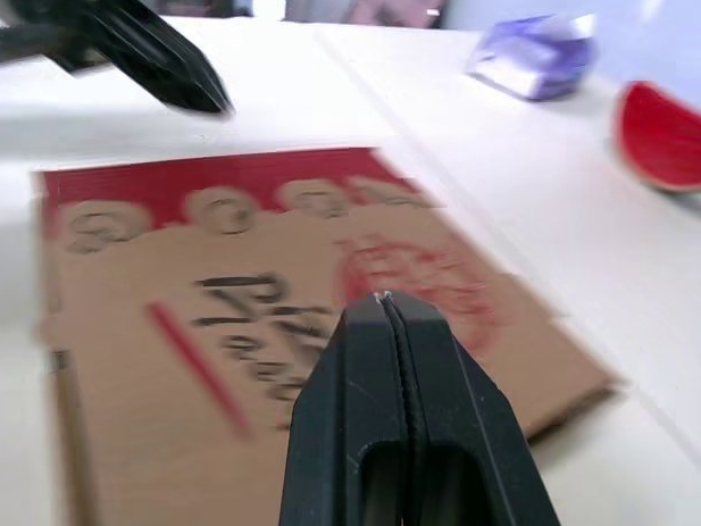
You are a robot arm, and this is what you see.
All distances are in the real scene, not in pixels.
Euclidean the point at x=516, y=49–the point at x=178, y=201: 42.9 centimeters
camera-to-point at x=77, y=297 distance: 15.6 centimeters
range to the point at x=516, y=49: 48.2 centimeters
